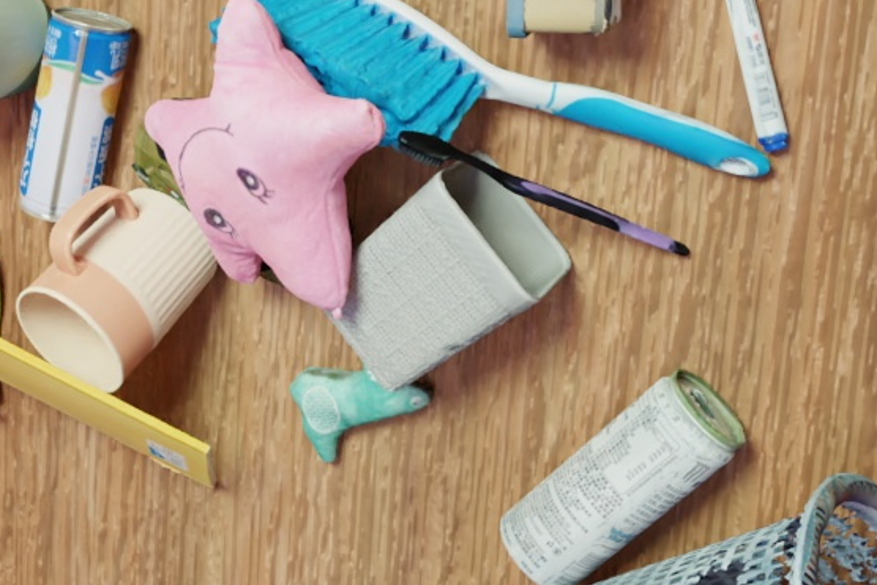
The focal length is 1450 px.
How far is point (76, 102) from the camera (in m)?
0.918
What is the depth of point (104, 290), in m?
0.858
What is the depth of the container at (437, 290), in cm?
84.9
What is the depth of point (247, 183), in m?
0.895
